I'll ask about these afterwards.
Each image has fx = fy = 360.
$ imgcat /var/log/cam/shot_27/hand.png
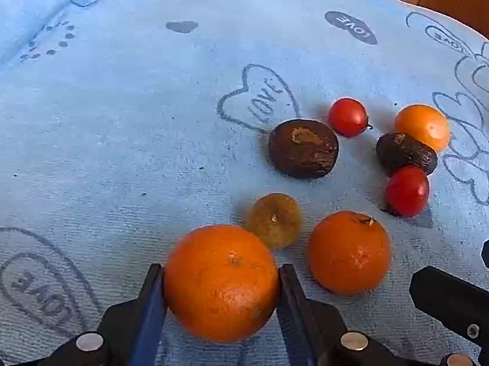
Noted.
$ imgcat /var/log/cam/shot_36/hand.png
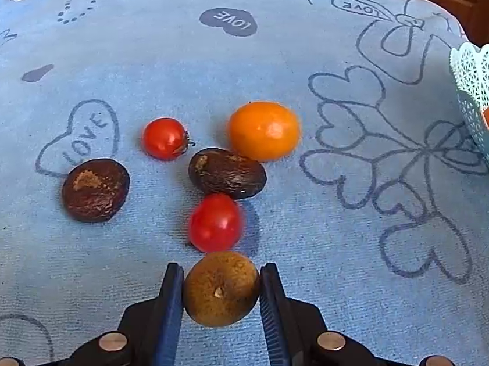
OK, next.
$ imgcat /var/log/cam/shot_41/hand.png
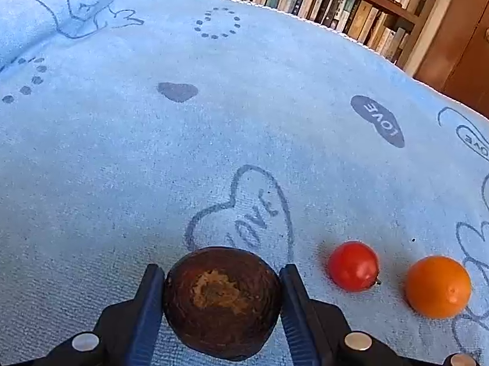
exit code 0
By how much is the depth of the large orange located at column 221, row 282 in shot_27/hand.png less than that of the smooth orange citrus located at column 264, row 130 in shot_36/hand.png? 100 mm
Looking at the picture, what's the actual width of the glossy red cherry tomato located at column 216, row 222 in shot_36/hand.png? Approximately 27 mm
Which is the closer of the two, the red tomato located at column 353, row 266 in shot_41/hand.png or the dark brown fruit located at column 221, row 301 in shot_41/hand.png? The dark brown fruit
